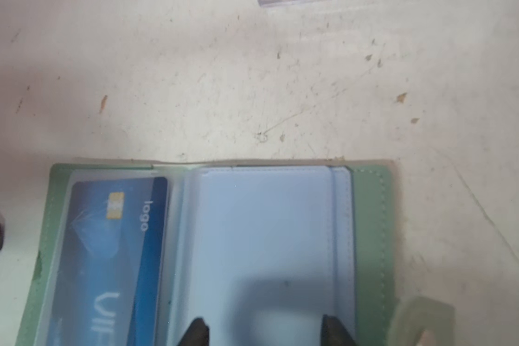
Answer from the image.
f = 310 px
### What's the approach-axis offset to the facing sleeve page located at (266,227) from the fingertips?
The facing sleeve page located at (266,227) is 0.032 meters ahead.

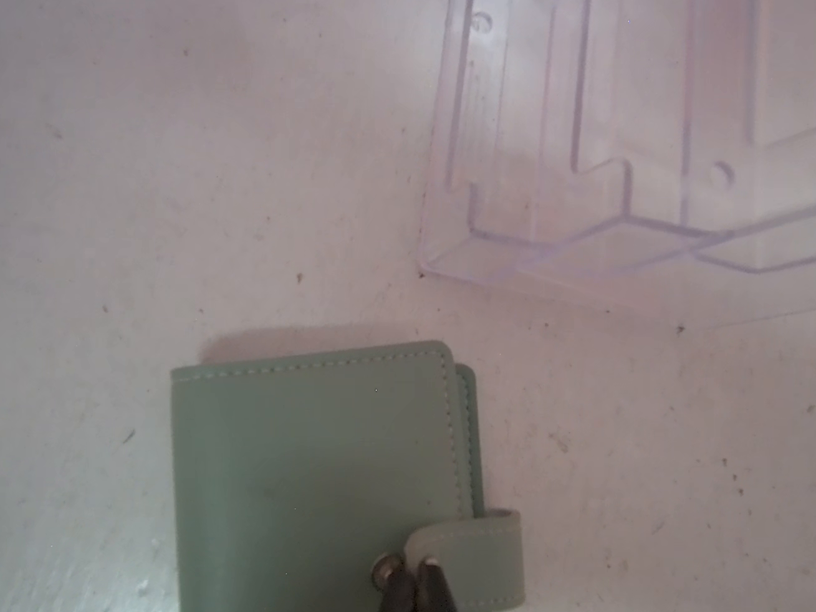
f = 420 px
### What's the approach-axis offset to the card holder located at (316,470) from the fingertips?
The card holder located at (316,470) is 0.018 meters ahead.

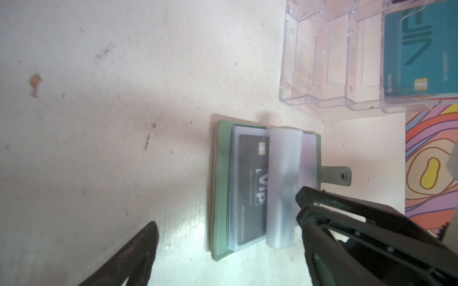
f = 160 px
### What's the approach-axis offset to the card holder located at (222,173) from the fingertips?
The card holder located at (222,173) is 0.048 meters ahead.

